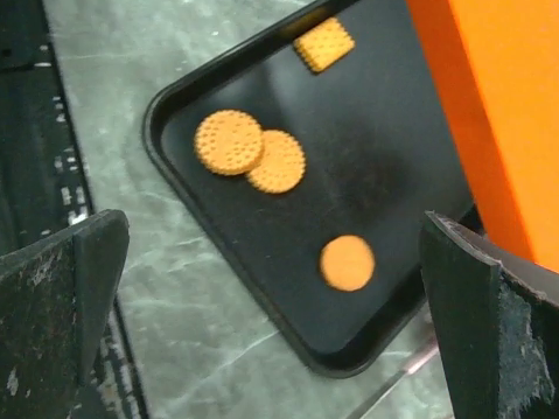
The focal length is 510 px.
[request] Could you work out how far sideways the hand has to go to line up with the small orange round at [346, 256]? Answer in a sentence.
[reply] Measured left/right from the fingertips, the small orange round at [346, 256] sits 47 millimeters right.
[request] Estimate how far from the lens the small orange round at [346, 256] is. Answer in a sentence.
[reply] The photo places the small orange round at [346, 256] at a depth of 386 millimeters.
